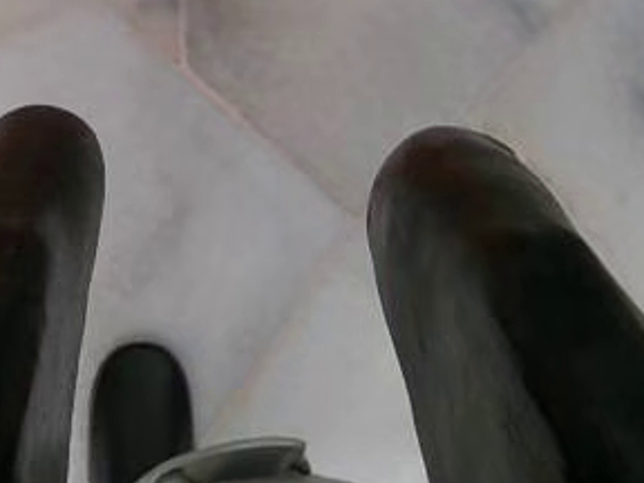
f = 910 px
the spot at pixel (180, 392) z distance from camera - 63.3cm
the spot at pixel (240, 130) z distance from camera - 65.8cm
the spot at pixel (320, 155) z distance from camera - 66.9cm
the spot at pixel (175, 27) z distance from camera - 65.1cm
